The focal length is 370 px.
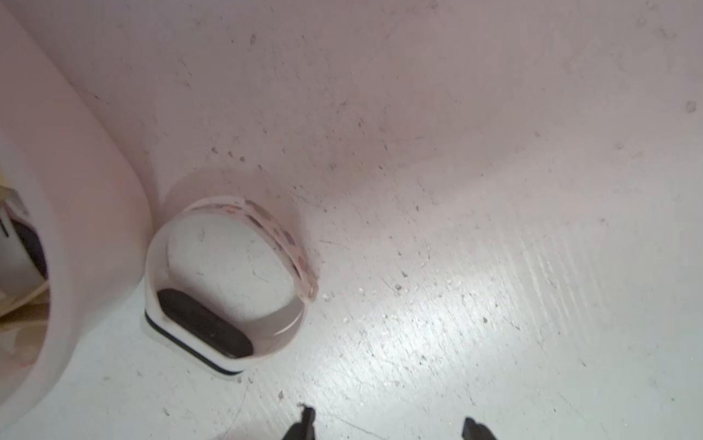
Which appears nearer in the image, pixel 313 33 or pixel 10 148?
pixel 10 148

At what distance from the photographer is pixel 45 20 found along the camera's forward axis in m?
0.144

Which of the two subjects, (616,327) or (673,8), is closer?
(673,8)

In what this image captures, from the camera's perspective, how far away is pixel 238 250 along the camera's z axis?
0.526 ft

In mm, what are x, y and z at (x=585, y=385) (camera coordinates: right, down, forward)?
(118, 78, 170)

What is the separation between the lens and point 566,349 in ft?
0.548

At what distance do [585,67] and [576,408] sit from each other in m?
0.153

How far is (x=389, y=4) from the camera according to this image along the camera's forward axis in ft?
0.466

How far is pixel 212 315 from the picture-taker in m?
0.162

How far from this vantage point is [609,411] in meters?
0.173

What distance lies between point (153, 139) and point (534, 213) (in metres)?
0.160

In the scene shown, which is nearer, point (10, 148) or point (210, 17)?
point (10, 148)

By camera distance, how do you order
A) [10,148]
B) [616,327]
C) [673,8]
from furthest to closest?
1. [616,327]
2. [673,8]
3. [10,148]

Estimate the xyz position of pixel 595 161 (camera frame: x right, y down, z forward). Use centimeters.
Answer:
(10.6, -2.4, 15.0)

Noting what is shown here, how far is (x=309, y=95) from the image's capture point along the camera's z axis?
0.487 ft

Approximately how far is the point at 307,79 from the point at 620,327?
7.07 inches

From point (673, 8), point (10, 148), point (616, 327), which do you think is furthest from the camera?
point (616, 327)

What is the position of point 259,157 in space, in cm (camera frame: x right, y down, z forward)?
(-3.6, -2.3, 15.3)

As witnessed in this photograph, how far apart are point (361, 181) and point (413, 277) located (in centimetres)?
4.7

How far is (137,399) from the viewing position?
0.175 metres

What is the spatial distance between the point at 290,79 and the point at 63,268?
93 millimetres

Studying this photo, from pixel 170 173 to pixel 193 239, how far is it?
0.026 metres

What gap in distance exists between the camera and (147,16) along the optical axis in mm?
144
